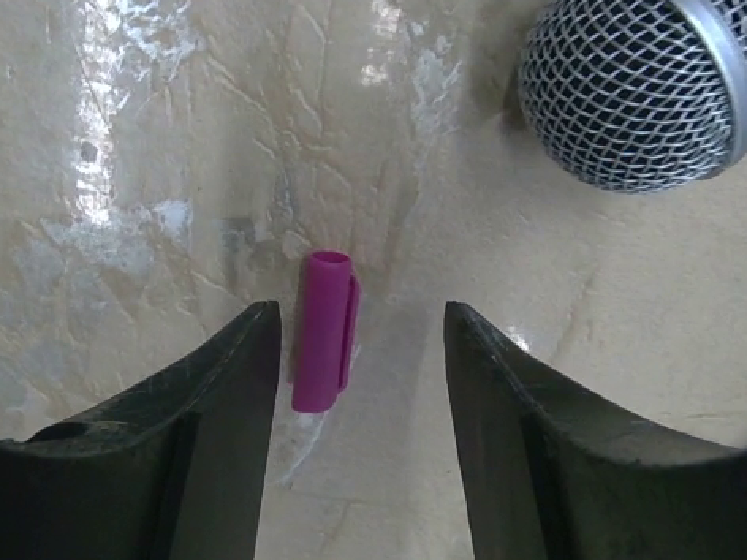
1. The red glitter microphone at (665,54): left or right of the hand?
right
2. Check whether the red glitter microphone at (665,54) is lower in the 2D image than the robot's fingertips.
no
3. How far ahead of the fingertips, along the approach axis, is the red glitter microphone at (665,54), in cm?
1
